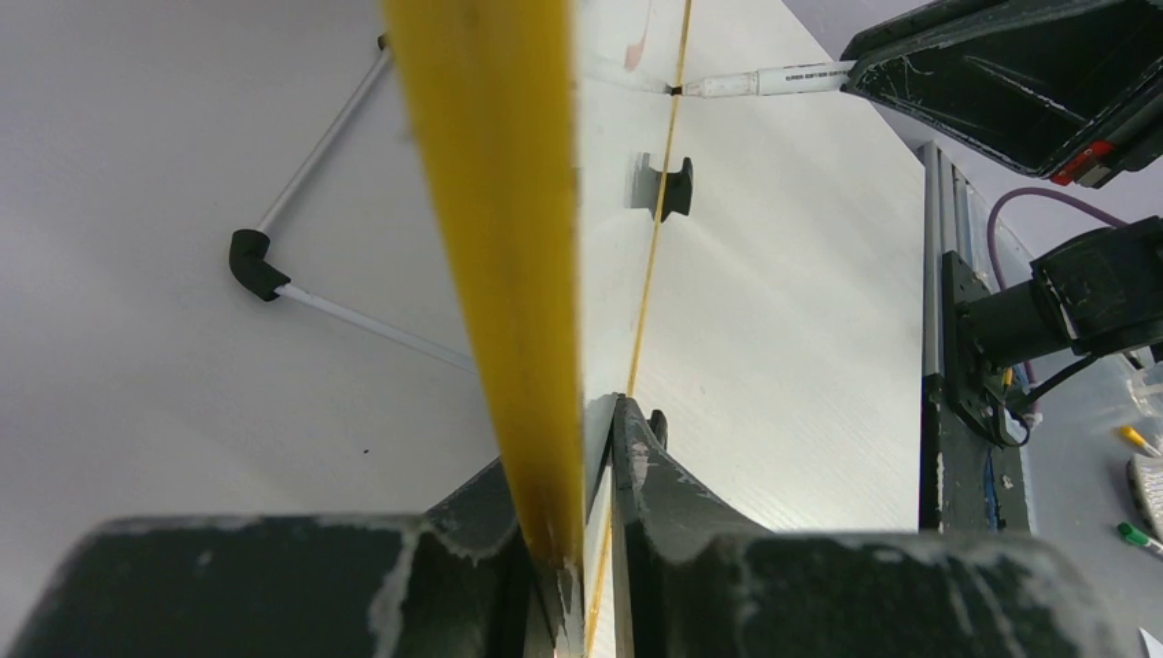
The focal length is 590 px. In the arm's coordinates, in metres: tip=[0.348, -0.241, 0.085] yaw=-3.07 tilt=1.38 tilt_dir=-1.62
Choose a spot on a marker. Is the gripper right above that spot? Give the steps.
Marker: at (805, 78)
Where the gripper would land: (464, 471)
Error right in the image ≈ 0.082 m
Error up in the image ≈ 0.136 m
Image right, in the arm's axes = (cos(yaw), sin(yaw)) = (cos(-3.07), sin(-3.07)) = (-0.997, -0.072)
Image up, in the arm's axes = (-sin(yaw), cos(yaw)) = (0.072, -0.997)
Move = error right * image right + error up * image up = 0.082 * (-0.997, -0.072) + 0.136 * (0.072, -0.997) = (-0.072, -0.141) m
New position = tip + move = (0.348, -0.241) + (-0.072, -0.141) = (0.276, -0.382) m
Length of the move = sqrt((-0.072)^2 + (-0.141)^2) = 0.158 m
Lined up (within 0.02 m)? 0.158 >= 0.02, so no
